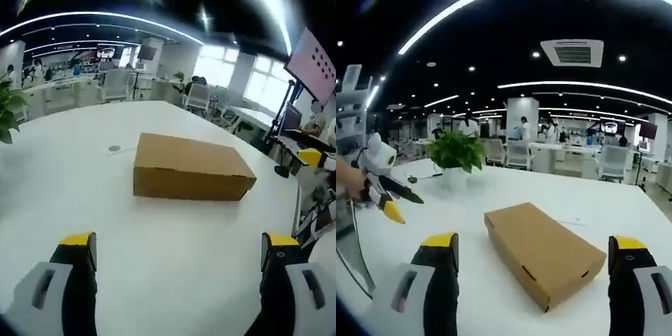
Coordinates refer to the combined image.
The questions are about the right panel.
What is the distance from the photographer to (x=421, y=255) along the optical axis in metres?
0.073

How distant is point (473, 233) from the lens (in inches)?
17.65

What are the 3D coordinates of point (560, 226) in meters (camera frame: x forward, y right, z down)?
(0.326, 0.137, 0.146)

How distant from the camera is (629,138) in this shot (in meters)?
4.258

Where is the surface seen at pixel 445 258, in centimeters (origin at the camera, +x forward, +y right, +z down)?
(7.4, -3.9, 5.5)

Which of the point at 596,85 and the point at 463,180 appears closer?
the point at 463,180

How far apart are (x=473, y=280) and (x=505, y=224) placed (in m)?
0.166

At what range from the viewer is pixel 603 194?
68.8cm

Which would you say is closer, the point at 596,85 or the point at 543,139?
the point at 596,85

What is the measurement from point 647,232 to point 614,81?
391.9 cm

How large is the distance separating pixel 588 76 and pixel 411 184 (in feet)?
13.258

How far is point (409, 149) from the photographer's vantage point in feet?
18.000

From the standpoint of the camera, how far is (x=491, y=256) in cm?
34.9

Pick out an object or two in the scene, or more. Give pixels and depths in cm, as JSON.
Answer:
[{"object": "potted green plant", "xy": [457, 151], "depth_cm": 74.1}]

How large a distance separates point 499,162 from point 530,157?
78.1 centimetres

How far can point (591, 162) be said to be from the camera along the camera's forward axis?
8.682 feet

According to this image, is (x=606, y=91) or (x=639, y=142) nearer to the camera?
(x=639, y=142)

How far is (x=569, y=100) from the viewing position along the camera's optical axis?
516.3 cm
